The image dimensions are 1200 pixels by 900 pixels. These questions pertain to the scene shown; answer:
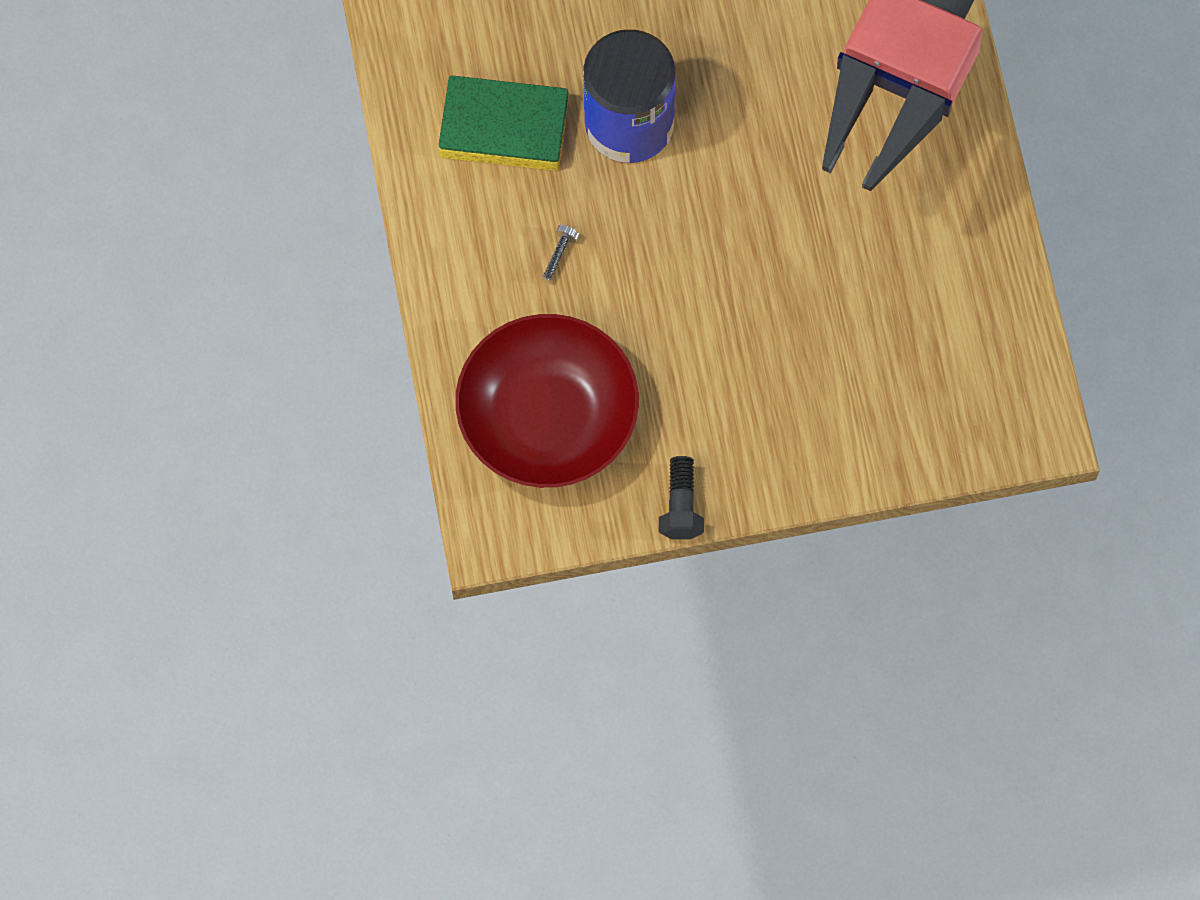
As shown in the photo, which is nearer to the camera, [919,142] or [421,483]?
[919,142]

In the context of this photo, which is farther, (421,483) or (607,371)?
(421,483)

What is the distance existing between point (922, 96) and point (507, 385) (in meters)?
0.41

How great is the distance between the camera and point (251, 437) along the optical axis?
373.1 centimetres

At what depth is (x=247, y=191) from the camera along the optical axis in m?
3.82

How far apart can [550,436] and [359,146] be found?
1017 millimetres

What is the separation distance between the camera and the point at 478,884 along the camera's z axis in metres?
3.58

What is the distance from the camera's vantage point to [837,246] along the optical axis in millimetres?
2940

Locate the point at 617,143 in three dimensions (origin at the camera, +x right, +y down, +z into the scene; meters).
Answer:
(0.014, -0.250, 2.924)

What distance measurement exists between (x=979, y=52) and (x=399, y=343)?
0.96 m

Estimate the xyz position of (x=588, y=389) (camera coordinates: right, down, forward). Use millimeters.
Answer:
(-9, -49, 2900)

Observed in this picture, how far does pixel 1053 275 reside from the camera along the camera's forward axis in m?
3.78

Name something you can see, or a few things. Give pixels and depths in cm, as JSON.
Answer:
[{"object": "can", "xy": [629, 95], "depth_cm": 286.4}, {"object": "sponge", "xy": [503, 123], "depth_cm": 294.9}]

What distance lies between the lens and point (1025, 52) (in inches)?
151.89

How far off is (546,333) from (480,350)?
0.187 feet

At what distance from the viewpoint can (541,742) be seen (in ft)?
11.90

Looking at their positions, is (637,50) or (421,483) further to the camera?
(421,483)

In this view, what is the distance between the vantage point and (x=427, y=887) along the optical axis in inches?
141.09
